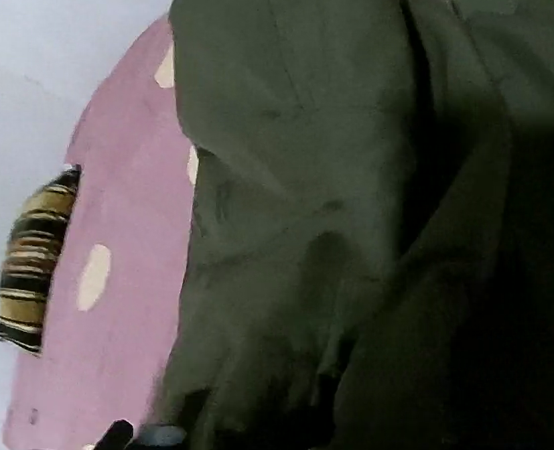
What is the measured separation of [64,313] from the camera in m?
0.605

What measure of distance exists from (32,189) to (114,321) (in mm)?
888

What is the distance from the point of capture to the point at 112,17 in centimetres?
88.2

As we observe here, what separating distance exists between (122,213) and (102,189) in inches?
5.76

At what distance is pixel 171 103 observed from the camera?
482 millimetres

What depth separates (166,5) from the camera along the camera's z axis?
2.772 ft

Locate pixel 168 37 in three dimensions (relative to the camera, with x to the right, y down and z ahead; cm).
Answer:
(-17.2, -29.6, 58.6)

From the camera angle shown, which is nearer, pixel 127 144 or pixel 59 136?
pixel 127 144

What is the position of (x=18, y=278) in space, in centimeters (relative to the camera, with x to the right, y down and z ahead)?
(-55.0, 10.1, 74.4)

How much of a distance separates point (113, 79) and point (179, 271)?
0.645m

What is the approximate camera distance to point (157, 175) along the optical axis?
1.482 ft

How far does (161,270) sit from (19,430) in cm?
70.2

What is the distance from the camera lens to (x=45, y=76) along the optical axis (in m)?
1.089

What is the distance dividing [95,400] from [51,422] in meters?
0.217

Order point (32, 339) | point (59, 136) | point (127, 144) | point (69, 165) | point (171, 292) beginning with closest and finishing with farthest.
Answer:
point (171, 292) → point (127, 144) → point (32, 339) → point (69, 165) → point (59, 136)

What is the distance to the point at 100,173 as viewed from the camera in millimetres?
655

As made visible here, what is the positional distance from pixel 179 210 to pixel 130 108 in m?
0.331

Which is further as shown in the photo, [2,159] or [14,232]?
[2,159]

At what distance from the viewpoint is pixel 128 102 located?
644 millimetres

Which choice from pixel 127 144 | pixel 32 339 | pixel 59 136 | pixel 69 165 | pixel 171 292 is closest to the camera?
pixel 171 292

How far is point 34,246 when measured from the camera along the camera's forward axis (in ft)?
2.497

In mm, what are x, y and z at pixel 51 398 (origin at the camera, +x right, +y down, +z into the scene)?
(-371, 271, 552)
